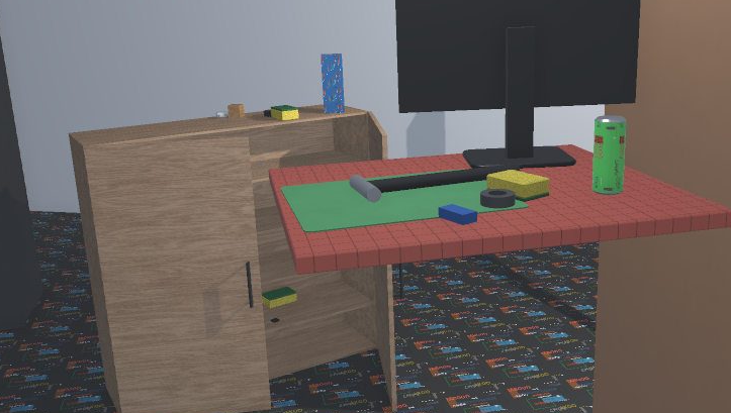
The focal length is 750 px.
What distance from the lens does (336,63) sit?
242.0 centimetres

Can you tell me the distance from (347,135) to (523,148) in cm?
112.2

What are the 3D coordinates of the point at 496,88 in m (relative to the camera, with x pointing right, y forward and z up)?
(0.275, 1.569, 0.248)

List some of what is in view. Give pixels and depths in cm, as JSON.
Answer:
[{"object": "block", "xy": [458, 214], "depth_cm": 117.6}, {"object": "sponge", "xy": [520, 184], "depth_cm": 128.4}, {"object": "monitor", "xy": [517, 39], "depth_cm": 151.6}]

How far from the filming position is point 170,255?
2.164 m

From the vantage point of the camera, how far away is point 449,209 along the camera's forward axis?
3.938ft

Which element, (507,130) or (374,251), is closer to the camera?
(374,251)

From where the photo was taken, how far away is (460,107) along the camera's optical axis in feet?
5.177

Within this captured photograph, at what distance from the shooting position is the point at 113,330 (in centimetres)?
220.5

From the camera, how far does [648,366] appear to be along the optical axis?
5.471 feet

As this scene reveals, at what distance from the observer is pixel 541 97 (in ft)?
5.169

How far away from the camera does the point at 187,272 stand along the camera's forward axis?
2.182 metres

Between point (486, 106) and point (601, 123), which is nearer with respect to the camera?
point (601, 123)

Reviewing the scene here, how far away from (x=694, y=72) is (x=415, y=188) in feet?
1.879

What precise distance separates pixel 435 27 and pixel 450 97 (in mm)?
147

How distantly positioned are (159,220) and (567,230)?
1.329 metres

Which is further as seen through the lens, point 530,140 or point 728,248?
point 530,140

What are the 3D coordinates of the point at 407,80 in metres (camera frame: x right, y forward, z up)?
(0.088, 1.560, 0.262)
